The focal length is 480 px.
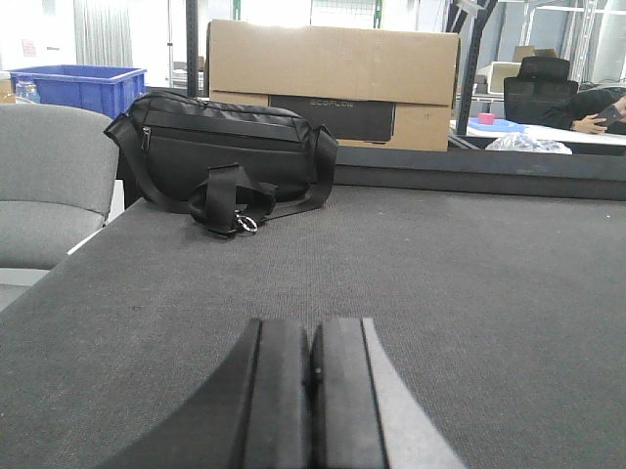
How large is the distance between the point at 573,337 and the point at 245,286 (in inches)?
12.06

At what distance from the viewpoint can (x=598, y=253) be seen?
0.640 m

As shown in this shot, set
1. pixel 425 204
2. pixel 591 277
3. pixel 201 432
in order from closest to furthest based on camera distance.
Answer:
pixel 201 432, pixel 591 277, pixel 425 204

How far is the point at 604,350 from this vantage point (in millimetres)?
414

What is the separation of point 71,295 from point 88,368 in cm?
12.9

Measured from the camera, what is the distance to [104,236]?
2.028 feet

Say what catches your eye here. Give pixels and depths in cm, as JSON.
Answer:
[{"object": "blue bin", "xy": [78, 86], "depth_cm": 136.7}, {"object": "grey chair", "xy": [49, 175], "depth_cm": 112.1}, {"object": "belt", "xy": [222, 199], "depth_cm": 61.8}, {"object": "cardboard box", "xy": [333, 84], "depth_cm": 87.6}, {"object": "black strap bag", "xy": [220, 156], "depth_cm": 73.7}]

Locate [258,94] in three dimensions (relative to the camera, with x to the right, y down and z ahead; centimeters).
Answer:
(-7.8, -21.7, 88.0)

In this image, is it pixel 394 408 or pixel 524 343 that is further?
pixel 524 343

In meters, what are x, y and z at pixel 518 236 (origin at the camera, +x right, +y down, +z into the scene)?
(0.306, 0.033, 0.686)

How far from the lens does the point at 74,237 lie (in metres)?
1.092

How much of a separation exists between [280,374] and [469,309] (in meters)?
0.425

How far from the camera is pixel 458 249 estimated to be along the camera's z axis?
0.624 meters

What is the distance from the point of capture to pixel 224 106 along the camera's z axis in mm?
775

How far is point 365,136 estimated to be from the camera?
0.898 metres

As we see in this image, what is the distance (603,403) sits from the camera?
1.134 ft

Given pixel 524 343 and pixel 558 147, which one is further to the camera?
pixel 558 147

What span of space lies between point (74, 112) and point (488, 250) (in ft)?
3.120
